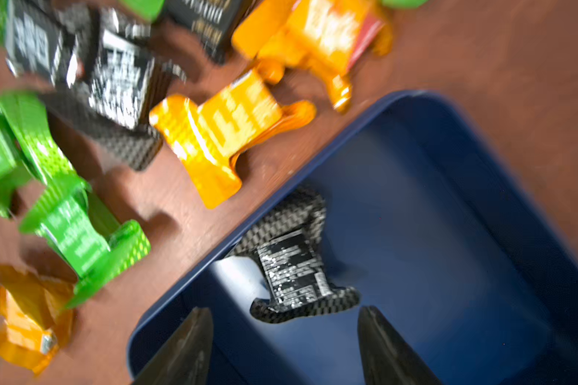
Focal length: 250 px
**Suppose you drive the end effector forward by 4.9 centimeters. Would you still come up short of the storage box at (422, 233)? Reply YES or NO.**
YES

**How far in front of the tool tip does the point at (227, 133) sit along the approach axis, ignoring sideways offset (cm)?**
About 7.8 centimeters.

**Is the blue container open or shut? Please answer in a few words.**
Open at the top

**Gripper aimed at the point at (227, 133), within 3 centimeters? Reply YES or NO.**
NO

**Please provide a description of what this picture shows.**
The picture shows a dark blue container with one small black-wrapped item inside it, several small items in green, orange and black wrappers on a brown surface beside it, and two dark gripper fingers at the bottom edge.

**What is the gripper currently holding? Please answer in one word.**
Nothing

